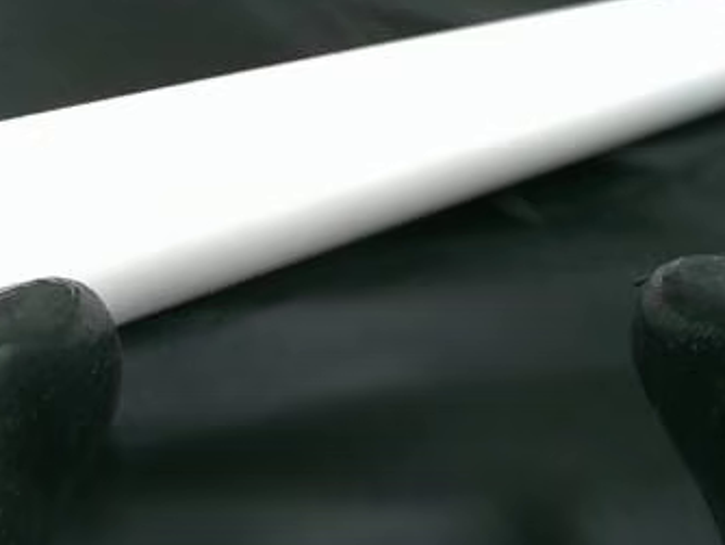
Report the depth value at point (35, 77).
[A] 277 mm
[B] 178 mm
[B] 178 mm
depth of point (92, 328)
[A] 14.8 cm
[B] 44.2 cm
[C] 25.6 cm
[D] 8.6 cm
[D] 8.6 cm
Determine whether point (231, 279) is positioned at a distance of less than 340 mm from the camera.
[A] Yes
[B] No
[A] Yes
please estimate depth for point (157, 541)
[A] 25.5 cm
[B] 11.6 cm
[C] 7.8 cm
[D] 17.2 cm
[B] 11.6 cm
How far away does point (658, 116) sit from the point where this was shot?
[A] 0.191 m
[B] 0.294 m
[A] 0.191 m
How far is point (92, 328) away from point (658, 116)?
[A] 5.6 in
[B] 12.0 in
[A] 5.6 in
